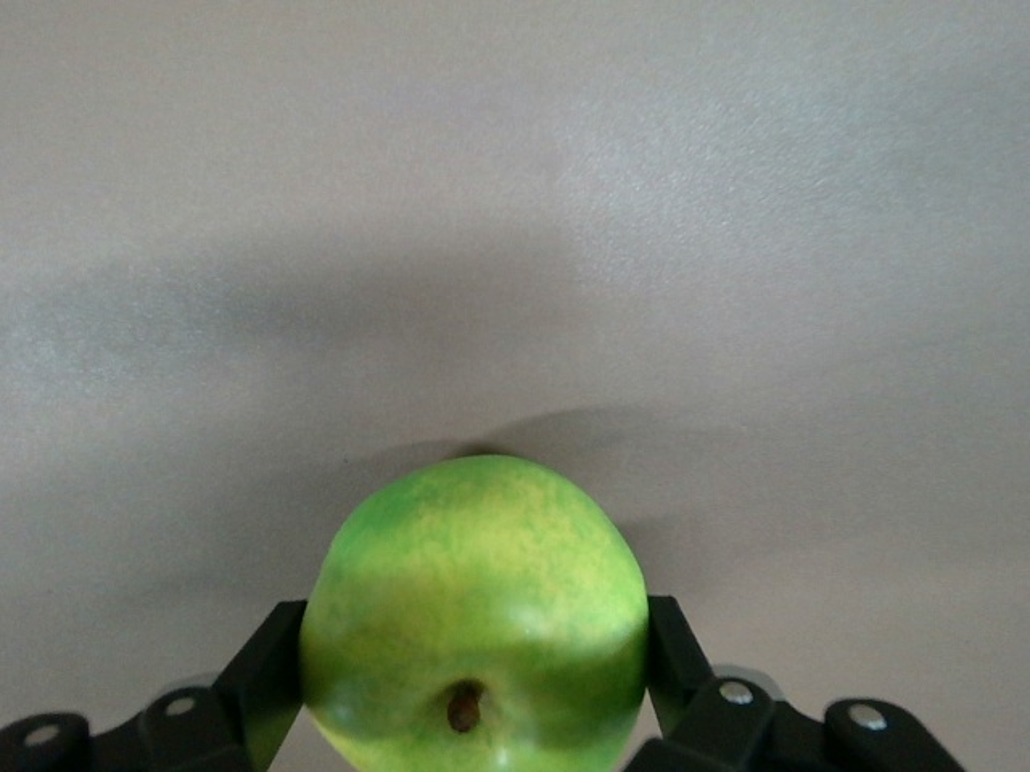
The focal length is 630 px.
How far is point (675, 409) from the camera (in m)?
0.18
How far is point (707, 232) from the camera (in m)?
0.17
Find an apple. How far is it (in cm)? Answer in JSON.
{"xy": [473, 631], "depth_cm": 11.9}
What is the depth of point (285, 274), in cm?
17.5
